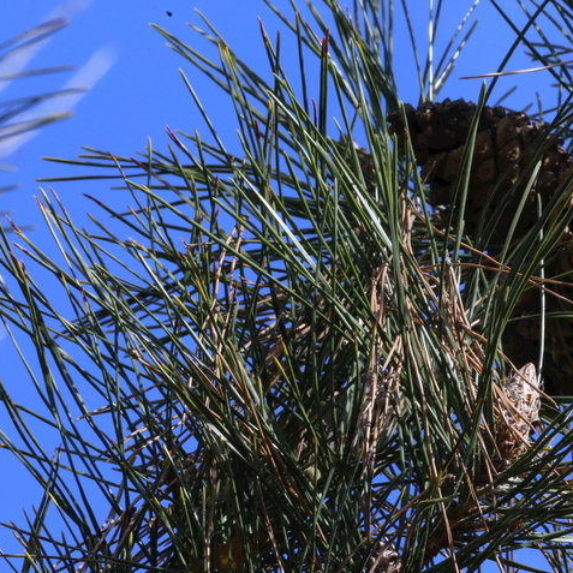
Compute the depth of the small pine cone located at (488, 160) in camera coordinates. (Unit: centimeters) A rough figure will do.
I'd estimate 52 centimeters.

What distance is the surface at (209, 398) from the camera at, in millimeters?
About 443 millimeters.

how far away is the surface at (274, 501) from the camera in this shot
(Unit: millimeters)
Roughly 462 millimeters.

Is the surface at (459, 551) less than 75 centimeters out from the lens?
Yes

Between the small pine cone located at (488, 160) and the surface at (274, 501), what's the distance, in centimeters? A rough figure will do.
14 centimeters or so.

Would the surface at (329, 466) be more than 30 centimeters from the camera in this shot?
Yes

